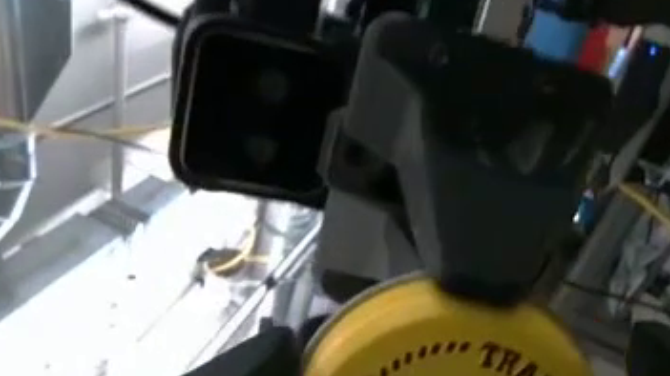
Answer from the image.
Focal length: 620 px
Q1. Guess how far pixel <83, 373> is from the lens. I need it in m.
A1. 3.489 metres, roughly.

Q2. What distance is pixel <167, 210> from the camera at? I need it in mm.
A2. I'd estimate 3552 millimetres.

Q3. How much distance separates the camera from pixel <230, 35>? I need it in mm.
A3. It's about 171 millimetres away.

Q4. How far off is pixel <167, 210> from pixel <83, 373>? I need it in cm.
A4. About 99.6 centimetres apart.

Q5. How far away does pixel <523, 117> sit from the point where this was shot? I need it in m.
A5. I'd say 0.134 metres.

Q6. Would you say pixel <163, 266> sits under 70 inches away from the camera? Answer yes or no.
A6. No

